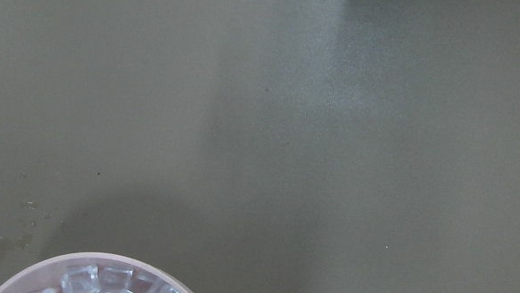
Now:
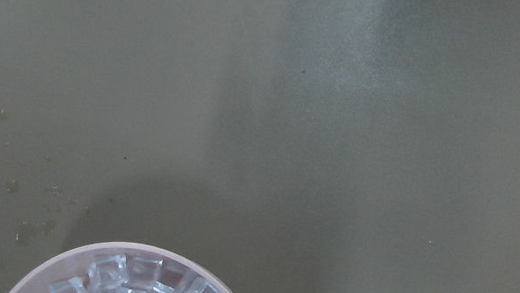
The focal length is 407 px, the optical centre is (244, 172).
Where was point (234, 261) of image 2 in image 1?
[204, 270]
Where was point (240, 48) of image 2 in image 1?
[207, 68]
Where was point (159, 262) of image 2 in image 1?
[130, 272]
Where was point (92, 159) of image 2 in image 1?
[67, 175]
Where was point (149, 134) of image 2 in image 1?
[122, 150]
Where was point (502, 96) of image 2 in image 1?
[449, 111]
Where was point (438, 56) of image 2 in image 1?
[390, 75]
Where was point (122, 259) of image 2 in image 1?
[94, 269]
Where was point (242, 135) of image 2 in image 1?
[211, 150]
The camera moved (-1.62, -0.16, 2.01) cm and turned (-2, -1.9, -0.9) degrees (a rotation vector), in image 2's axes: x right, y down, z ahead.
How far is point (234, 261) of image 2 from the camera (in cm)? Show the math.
Same point in image 1: (204, 270)
Lens distortion: small
Without the rotation = (204, 270) rotated by (2, 1.9, 0.9) degrees = (216, 254)
Shift in x = 216 − 234 = -18 px
Pixels from centre = 216 − 244 = -28 px
Depth = (focal length × move right − pixels from centre × move ahead) / shift = (407 × (-1.62) − (-28) × 2.01) / (-18) = (-659.34 − (-56.28)) / (-18) = -603.06 / (-18) = 33.5 cm
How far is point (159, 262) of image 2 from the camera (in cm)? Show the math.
Same point in image 1: (130, 272)
Lens distortion: small
Without the rotation = (130, 272) rotated by (2, 1.9, 0.9) degrees = (144, 255)
Shift in x = 144 − 159 = -15 px
Pixels from centre = 144 − 244 = -100 px
Depth = (focal length × move right − pixels from centre × move ahead) / shift = (407 × (-1.62) − (-100) × 2.01) / (-15) = (-659.34 − (-201)) / (-15) = -458.34 / (-15) = 30.6 cm
